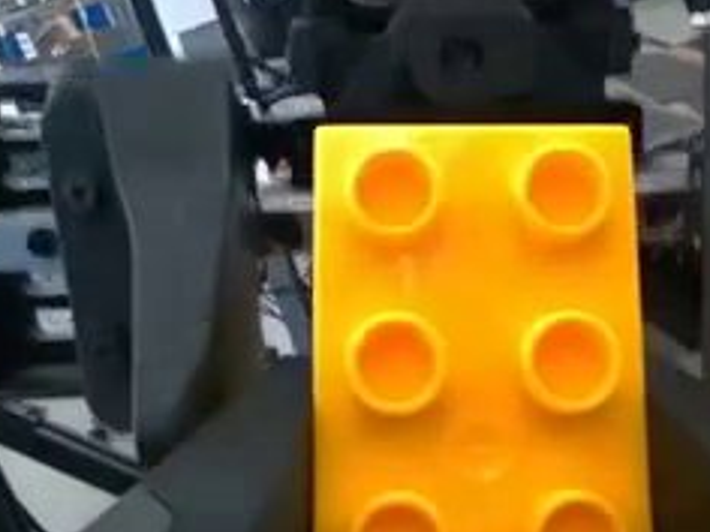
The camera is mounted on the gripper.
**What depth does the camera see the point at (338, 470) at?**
9.6 centimetres

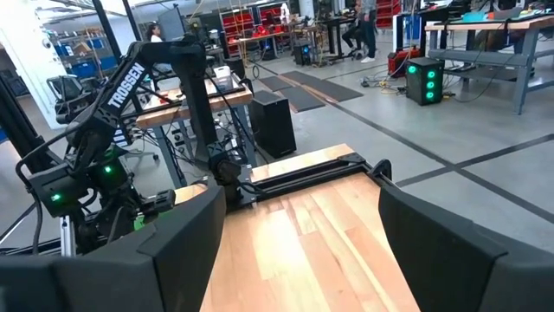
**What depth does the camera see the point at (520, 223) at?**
154.0 centimetres

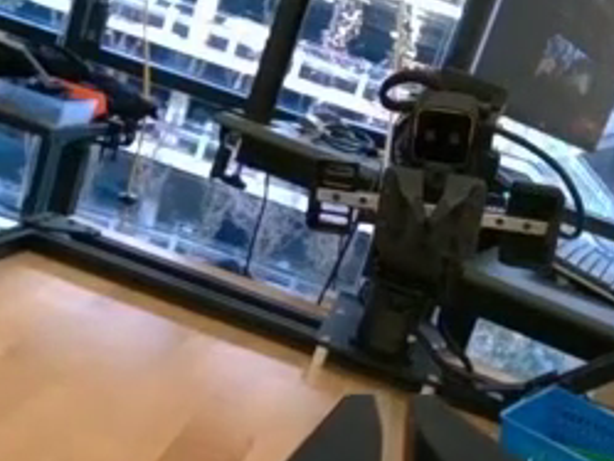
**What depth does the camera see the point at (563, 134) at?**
131.5 centimetres

